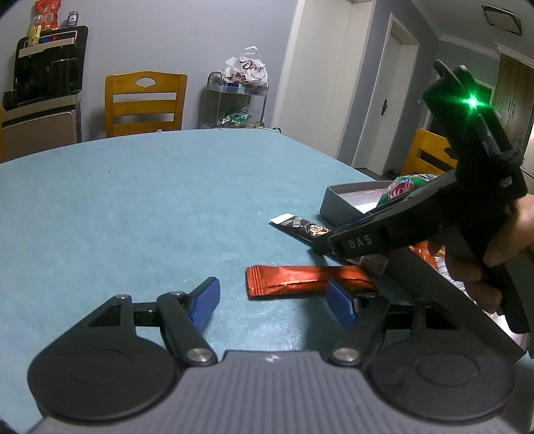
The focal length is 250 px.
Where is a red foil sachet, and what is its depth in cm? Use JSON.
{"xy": [288, 279], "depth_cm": 19.4}
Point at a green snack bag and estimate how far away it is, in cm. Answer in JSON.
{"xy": [403, 184], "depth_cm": 28.1}
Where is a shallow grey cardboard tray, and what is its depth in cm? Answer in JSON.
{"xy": [418, 277], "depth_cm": 20.8}
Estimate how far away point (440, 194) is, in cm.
11.6
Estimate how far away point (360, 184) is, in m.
0.35
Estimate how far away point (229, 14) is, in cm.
112.1
